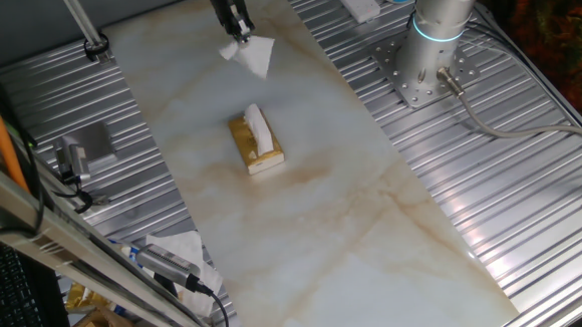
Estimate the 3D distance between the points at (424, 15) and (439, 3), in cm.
5.5
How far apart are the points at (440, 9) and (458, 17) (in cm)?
5.1
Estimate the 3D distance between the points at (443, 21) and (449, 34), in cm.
5.0
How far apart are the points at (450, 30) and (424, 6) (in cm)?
8.4
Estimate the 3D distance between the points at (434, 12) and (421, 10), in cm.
3.7
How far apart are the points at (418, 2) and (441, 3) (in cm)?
6.9
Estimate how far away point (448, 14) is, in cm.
101.0
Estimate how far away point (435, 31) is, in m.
1.06
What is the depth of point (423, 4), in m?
1.03
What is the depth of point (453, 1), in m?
0.97
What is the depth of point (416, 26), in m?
1.09
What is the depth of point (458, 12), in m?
1.01
